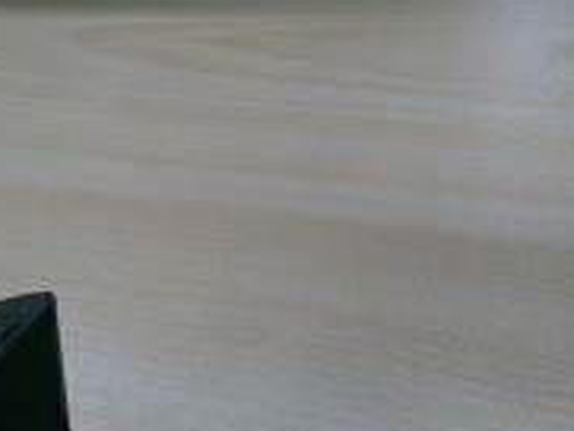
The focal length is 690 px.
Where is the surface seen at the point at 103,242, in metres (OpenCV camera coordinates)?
(-0.044, 0.007, 0.167)

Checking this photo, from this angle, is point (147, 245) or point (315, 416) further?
point (147, 245)

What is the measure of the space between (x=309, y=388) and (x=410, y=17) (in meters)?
0.119

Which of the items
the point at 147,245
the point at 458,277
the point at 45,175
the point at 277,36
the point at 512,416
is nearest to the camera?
the point at 512,416

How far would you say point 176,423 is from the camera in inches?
5.18

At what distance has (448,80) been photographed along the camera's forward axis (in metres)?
0.181

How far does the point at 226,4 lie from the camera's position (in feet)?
0.739

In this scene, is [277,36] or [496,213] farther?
[277,36]

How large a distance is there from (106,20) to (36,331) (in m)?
0.169

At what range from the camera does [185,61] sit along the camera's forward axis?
209 mm

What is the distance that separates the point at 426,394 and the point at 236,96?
4.04 inches

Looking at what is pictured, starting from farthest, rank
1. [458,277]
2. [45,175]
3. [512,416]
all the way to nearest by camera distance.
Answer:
[45,175] → [458,277] → [512,416]

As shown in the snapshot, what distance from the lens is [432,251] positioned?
0.146 m

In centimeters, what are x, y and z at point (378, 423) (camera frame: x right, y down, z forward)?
(1.7, 3.8, 12.4)

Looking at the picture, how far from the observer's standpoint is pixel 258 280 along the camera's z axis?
0.150 m

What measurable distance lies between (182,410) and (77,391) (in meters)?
0.024

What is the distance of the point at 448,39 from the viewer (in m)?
0.192

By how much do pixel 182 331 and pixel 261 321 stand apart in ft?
0.057

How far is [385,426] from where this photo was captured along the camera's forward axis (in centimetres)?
12.3

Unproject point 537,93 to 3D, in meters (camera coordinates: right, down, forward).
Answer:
(0.062, -0.030, 0.172)

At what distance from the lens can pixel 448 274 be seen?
0.466 feet

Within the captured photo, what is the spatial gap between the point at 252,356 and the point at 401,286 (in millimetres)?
34
